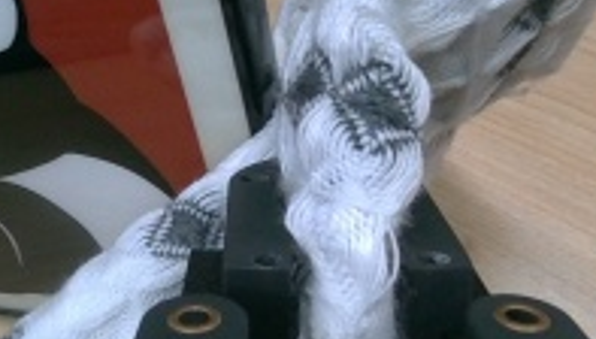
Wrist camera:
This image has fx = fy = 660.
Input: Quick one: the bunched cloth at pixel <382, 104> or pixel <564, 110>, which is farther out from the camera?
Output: pixel <564, 110>
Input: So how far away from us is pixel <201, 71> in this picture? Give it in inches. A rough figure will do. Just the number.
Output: 4
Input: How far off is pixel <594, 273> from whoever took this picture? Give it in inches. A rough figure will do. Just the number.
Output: 6
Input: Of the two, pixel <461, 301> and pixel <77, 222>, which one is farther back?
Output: pixel <77, 222>
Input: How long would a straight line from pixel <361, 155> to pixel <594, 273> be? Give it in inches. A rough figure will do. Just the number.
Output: 4
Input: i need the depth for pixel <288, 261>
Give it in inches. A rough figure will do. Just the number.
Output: 3
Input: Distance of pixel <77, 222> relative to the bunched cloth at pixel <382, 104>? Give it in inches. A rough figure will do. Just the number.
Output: 4
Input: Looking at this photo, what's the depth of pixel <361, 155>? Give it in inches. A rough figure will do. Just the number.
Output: 3
